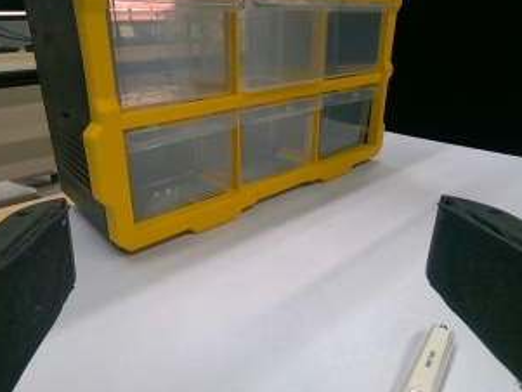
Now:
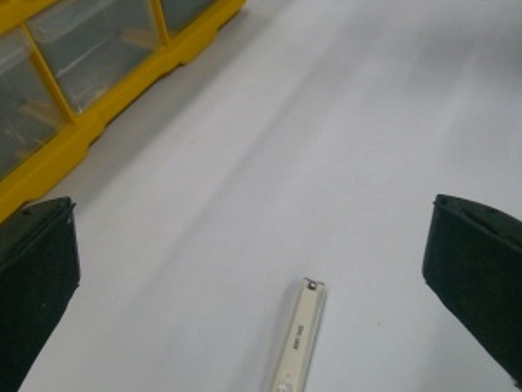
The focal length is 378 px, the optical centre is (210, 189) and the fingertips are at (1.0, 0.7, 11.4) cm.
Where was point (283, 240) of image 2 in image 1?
[410, 300]
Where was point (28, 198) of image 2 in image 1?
[190, 227]
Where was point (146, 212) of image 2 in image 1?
[286, 258]
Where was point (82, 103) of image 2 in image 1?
[247, 178]
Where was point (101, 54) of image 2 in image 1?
[259, 160]
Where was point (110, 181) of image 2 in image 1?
[256, 234]
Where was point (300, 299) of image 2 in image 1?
[431, 334]
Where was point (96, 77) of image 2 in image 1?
[254, 170]
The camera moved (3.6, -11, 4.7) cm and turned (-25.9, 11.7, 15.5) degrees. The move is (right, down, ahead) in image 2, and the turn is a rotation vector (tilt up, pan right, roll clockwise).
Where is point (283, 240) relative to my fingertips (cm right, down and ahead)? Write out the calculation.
In image 1: (410, 300)
Lens distortion: small
With the camera's turn undone = (410, 300) rotated by (25.9, -11.7, -15.5) degrees = (318, 82)
Shift in y = 82 - 240 = -158 px
Pixels from centre = 82 - 189 = -107 px
Depth = (focal length · move down - pixels from centre · move ahead) / shift = (378 · (-11) - (-107) · 4.7) / (-158) = (-4158 - (-502.9)) / (-158) = -3655.1 / (-158) = 23.1 cm
Right of the camera = (x - centre x) · depth / focal length = (283 - 210) · 23.1 / 378 = 4.5 cm
Down from the camera = (y - centre y) · depth / focal length = (240 - 189) · 23.1 / 378 = 3.1 cm
From the fingertips = (right, down, depth) - fingertips = (4.5, 3.1, 23.1) - (1.0, 0.7, 11.4) = (3.5, 2.4, 11.7) cm
Between the fingers? no
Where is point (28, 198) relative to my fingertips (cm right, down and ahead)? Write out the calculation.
In image 1: (190, 227)
Lens distortion: small
With the camera's turn undone = (190, 227) rotated by (25.9, -11.7, -15.5) degrees = (94, 66)
Shift in y = 66 - 198 = -132 px
Pixels from centre = 66 - 189 = -123 px
Depth = (focal length · move down - pixels from centre · move ahead) / shift = (378 · (-11) - (-123) · 4.7) / (-132) = (-4158 - (-578.1)) / (-132) = -3579.9 / (-132) = 27.1 cm
Right of the camera = (x - centre x) · depth / focal length = (28 - 210) · 27.1 / 378 = -13.0 cm
Down from the camera = (y - centre y) · depth / focal length = (198 - 189) · 27.1 / 378 = 0.6 cm
From the fingertips = (right, down, depth) - fingertips = (-13.0, 0.6, 27.1) - (1.0, 0.7, 11.4) = (-14.0, -0.1, 15.7) cm
Between the fingers? no
